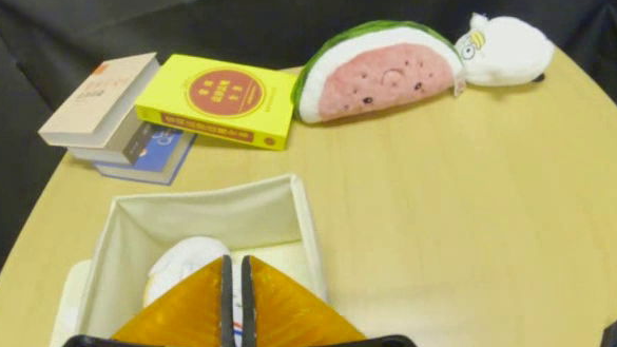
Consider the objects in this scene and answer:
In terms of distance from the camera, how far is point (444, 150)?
0.372m

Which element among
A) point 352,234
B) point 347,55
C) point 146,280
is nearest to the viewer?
point 146,280

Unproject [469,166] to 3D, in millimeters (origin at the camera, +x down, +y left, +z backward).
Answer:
(-1, -179, -346)

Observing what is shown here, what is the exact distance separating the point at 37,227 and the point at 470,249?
0.524 m

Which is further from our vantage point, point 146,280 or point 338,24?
point 338,24

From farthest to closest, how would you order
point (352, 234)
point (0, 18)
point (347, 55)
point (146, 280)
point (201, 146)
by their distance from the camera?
point (0, 18) → point (201, 146) → point (347, 55) → point (352, 234) → point (146, 280)

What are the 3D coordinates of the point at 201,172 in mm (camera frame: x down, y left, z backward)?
(1, 132, -412)

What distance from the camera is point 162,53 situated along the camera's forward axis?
703 millimetres

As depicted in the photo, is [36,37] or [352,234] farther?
[36,37]

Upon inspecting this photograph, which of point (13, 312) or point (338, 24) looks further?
point (338, 24)

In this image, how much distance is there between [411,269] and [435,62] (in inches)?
11.08

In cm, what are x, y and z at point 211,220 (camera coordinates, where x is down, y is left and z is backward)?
(4.7, 7.8, -27.3)

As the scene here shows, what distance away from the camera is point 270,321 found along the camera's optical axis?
0.344 feet

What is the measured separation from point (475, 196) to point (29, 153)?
3.413ft

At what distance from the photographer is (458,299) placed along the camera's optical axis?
0.245m

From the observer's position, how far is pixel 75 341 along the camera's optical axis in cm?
6.6

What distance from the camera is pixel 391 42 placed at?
1.212ft

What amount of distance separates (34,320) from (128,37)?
722 millimetres

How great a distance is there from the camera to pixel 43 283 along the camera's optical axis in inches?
11.80

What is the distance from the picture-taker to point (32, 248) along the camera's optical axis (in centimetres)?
33.6

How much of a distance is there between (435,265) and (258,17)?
0.647 meters

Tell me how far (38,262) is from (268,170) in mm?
333

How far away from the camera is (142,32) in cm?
66.0
